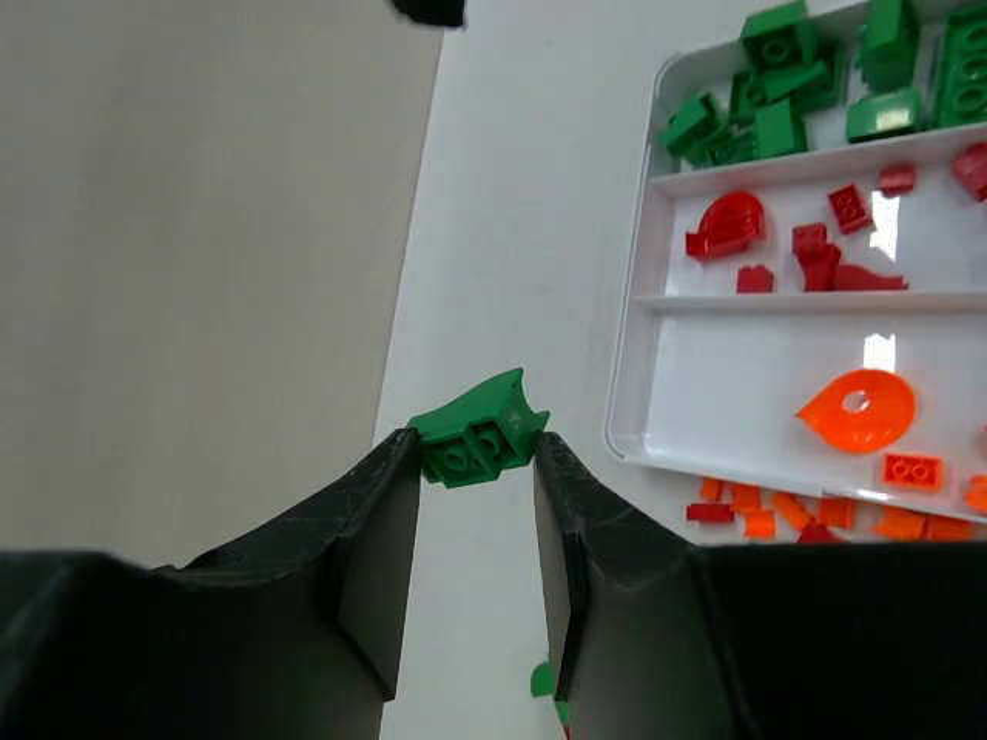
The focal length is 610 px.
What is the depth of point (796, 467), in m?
0.340
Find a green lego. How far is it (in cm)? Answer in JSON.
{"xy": [491, 410], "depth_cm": 13.9}
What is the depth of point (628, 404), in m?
0.402
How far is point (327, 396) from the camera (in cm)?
59.0
